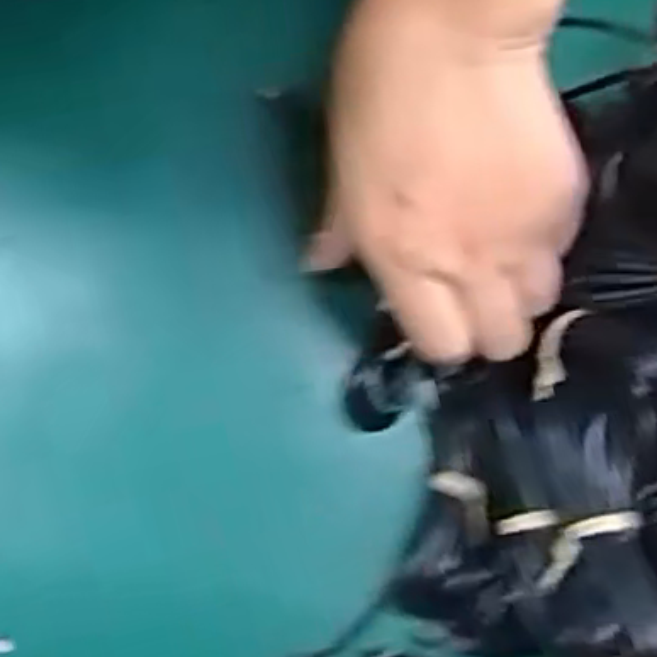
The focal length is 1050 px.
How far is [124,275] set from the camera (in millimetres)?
449

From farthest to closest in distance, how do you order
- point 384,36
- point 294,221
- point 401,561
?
point 294,221, point 401,561, point 384,36

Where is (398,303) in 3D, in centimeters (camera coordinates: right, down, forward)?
(2.1, -0.8, 33.1)

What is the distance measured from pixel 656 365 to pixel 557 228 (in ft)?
0.162

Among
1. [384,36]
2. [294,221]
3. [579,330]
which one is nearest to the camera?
[384,36]

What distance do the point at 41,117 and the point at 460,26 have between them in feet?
0.749

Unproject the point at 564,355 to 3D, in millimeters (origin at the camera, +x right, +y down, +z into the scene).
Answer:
(75, 8, 347)

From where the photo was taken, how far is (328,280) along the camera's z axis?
40.1 centimetres

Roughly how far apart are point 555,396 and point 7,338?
9.20 inches

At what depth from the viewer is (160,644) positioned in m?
0.406

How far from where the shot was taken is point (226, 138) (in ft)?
1.445

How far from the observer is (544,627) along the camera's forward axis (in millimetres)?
341

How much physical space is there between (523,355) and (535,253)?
0.038 meters

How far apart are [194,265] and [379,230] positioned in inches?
5.74

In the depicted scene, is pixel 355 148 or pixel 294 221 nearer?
pixel 355 148

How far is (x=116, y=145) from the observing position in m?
0.450

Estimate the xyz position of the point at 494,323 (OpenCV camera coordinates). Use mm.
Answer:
(52, -2, 336)

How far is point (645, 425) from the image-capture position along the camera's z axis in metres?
0.339

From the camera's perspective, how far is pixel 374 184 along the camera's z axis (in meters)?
0.314

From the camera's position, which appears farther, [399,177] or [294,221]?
[294,221]

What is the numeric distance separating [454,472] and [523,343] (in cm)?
5.6

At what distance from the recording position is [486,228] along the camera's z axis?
1.035 feet

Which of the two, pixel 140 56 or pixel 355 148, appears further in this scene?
pixel 140 56
